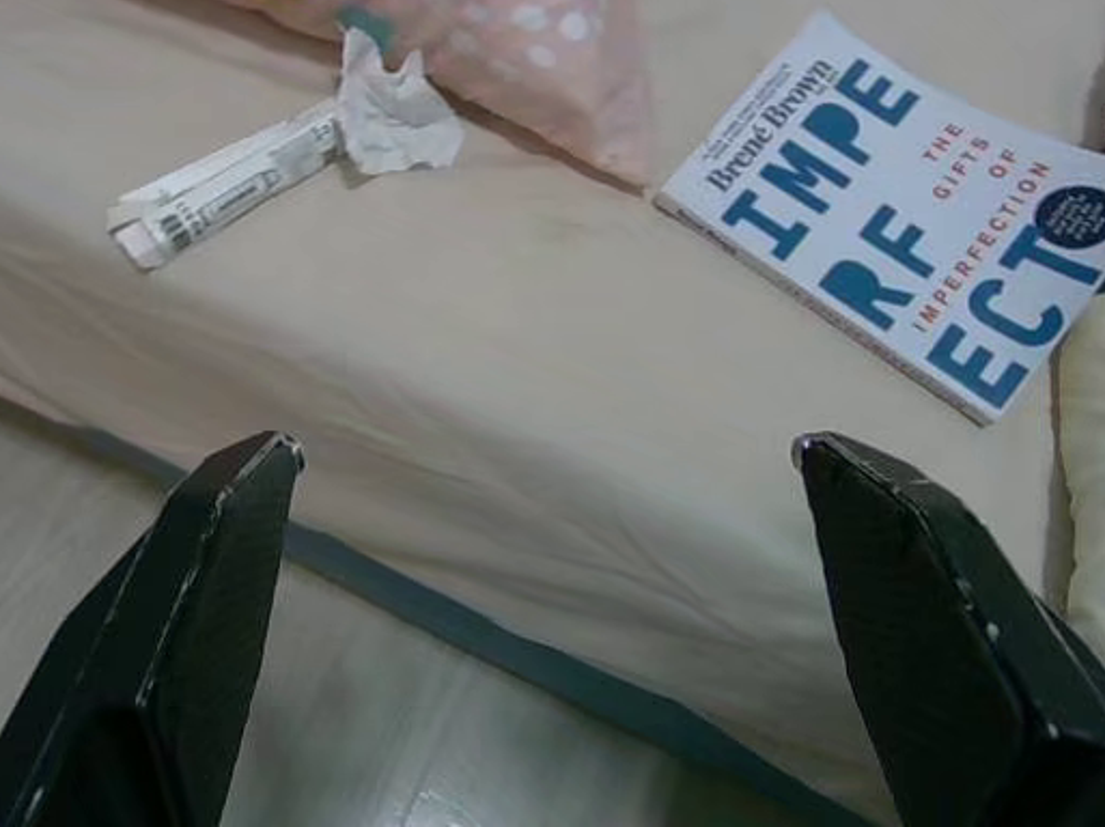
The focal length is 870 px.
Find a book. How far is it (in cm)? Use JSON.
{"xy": [916, 209], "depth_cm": 46.4}
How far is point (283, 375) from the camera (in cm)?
42.6
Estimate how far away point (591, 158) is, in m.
0.470
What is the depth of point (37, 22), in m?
0.487
